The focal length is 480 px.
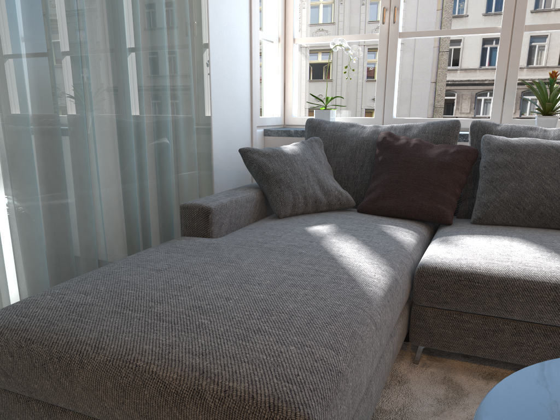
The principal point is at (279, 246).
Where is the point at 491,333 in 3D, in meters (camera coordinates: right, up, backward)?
(0.72, -0.30, -1.64)

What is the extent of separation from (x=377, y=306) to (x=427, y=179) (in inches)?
43.9

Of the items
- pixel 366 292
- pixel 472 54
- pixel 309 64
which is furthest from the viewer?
pixel 309 64

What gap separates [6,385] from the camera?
1.17 meters

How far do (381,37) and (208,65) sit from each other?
3.88 ft

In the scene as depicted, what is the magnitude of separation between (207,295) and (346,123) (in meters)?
1.66

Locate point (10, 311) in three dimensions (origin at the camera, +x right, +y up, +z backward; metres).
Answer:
(-0.70, -0.17, -1.26)

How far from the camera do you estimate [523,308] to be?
1575mm

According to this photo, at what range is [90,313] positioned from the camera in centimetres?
122

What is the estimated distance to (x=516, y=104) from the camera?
50.9 m

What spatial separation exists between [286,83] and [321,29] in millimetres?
60994

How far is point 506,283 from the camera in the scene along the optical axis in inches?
62.5

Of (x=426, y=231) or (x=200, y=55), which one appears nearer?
(x=426, y=231)

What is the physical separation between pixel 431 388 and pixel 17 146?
5.14ft

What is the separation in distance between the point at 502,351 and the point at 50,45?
1822mm

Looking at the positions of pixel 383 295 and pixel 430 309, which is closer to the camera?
pixel 383 295

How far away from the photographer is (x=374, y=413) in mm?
1520

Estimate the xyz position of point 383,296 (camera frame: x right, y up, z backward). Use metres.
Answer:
(0.30, -0.14, -1.41)

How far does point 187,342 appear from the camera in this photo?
3.52 feet

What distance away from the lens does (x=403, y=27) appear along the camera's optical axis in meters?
54.4

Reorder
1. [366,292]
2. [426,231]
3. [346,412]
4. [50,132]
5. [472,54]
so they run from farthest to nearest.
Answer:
1. [472,54]
2. [426,231]
3. [50,132]
4. [366,292]
5. [346,412]

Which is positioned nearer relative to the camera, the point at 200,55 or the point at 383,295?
the point at 383,295

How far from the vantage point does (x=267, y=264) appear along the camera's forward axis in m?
1.57
